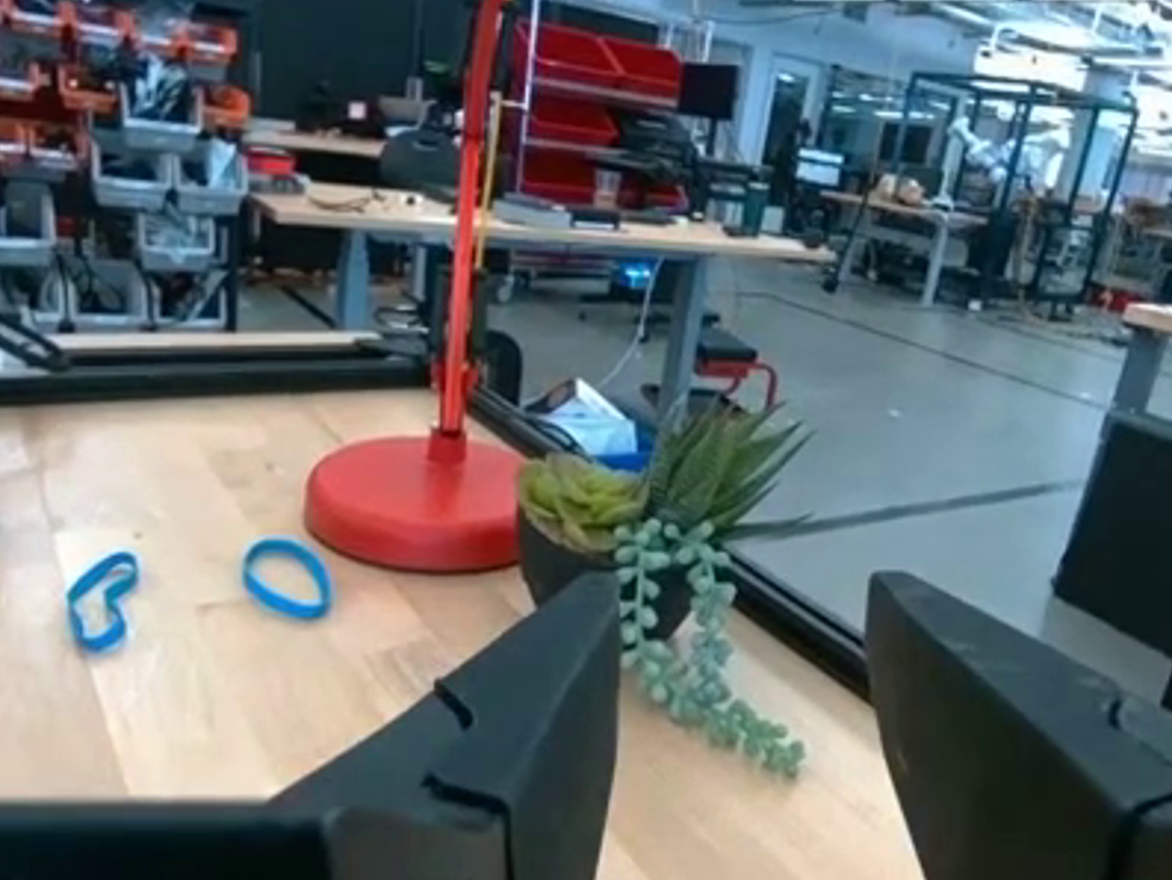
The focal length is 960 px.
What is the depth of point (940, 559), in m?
2.704
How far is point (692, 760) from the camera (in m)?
0.391
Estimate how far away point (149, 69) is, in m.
1.987
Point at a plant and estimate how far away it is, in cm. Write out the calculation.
Location: (580, 497)
Edges: (522, 485), (631, 522)
Span in pixels = sqrt((631 - 522)**2 + (522 - 485)**2) = 115 px
Real span ~ 5.5 cm
Depth = focal length * real span / span in pixels = 960 * 5.5 / 115 = 45.9 cm
